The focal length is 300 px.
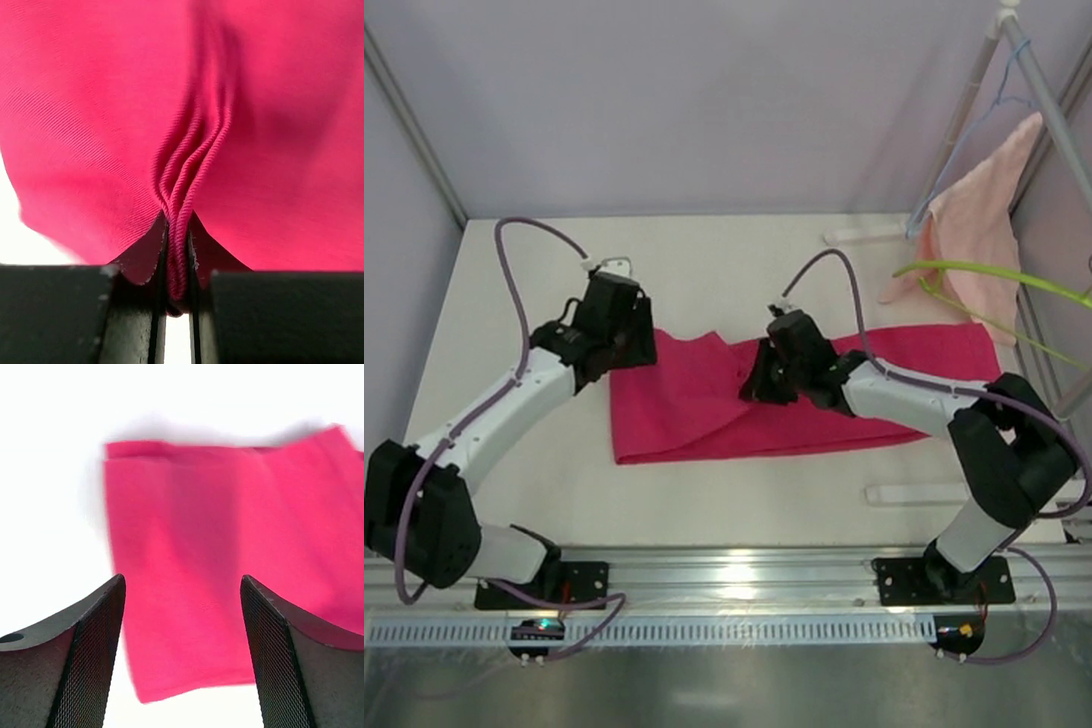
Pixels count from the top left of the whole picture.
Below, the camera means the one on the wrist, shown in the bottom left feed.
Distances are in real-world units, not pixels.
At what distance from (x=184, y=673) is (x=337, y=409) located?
0.28m

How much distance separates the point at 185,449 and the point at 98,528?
0.10m

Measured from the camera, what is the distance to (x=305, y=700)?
72 mm

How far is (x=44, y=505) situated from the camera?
0.865 feet

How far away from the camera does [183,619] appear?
26.2 cm

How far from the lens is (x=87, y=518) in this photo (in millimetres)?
267

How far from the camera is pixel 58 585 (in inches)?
10.76

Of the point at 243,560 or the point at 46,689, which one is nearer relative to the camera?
the point at 46,689

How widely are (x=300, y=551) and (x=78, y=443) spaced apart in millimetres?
216

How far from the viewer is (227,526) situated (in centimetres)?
25.5

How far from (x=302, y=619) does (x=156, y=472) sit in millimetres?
190

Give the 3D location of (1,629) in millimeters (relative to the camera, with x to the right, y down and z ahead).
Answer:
(-166, 77, 275)

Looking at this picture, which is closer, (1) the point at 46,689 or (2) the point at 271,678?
(1) the point at 46,689

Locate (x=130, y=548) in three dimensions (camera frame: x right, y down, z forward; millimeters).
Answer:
(-43, 2, 253)

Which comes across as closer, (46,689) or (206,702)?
(46,689)

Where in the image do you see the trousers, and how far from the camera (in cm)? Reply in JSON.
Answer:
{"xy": [249, 553], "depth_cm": 25.7}

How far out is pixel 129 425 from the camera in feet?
0.86

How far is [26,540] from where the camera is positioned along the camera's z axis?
0.27 meters
